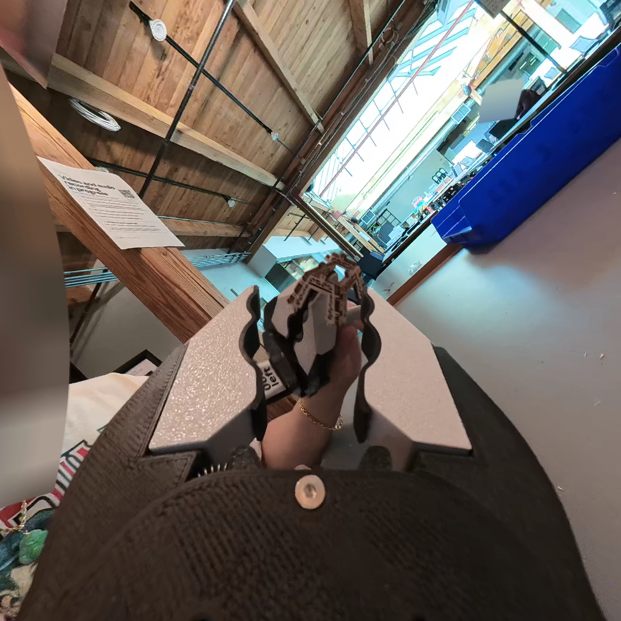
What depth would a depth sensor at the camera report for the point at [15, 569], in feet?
about 0.6 feet
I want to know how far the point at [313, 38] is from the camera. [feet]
about 11.3 feet
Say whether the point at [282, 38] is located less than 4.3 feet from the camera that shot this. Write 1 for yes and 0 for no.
0
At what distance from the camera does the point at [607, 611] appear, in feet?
about 0.3 feet
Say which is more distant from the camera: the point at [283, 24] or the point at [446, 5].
the point at [446, 5]
